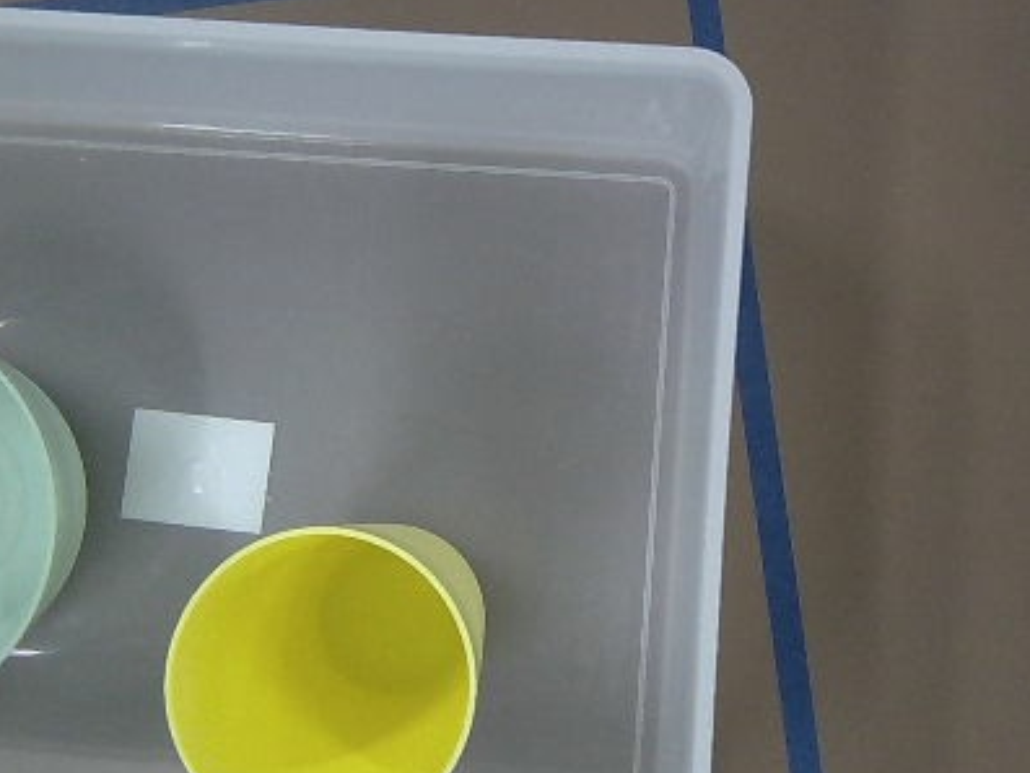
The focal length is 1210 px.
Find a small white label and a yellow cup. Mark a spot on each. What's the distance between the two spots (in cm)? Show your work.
Small white label: pixel (201, 468), depth ≈ 38.6 cm
Yellow cup: pixel (320, 688), depth ≈ 36.0 cm
Offset in the image plane ≈ 7.7 cm
Depth offset = 38.6 - 36.0 = 2.6 cm
Straight-line distance = √(offset in the image plane² + depth offset²) = √(7.7² + 2.6²) = 8.1 cm
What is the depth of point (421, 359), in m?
0.39
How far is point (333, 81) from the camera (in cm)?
32.5
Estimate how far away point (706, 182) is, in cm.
35.7
